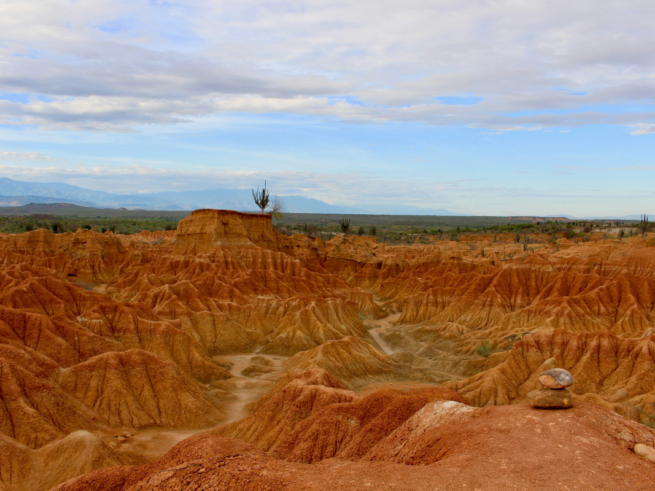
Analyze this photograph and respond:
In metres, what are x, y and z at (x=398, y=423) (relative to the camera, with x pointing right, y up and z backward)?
(3.09, -7.73, -20.04)

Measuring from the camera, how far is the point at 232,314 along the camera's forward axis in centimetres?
5455

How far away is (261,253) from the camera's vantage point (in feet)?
247

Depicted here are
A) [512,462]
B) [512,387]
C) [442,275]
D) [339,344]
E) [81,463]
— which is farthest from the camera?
[442,275]

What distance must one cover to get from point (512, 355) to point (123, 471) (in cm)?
3243

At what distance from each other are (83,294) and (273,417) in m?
29.4

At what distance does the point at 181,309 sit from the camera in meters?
49.9

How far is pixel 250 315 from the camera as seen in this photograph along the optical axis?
55.1 metres

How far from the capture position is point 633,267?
58800 mm

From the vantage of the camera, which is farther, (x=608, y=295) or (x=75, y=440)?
(x=608, y=295)

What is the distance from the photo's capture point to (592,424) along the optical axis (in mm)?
14711

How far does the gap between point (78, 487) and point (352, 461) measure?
9368 mm

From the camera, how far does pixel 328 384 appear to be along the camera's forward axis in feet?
97.8

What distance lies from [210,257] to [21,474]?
5067 centimetres

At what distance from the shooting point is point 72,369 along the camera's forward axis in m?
31.0

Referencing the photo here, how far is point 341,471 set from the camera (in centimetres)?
1396

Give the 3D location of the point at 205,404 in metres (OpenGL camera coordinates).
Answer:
(-8.70, -11.29, -32.48)

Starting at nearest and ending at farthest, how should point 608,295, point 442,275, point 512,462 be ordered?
point 512,462, point 608,295, point 442,275

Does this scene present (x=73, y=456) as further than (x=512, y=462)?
Yes

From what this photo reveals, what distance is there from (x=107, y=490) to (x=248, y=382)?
972 inches

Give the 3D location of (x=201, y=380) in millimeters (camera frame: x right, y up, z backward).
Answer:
(-10818, -11572, -38994)

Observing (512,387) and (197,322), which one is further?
(197,322)

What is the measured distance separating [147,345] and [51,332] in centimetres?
824
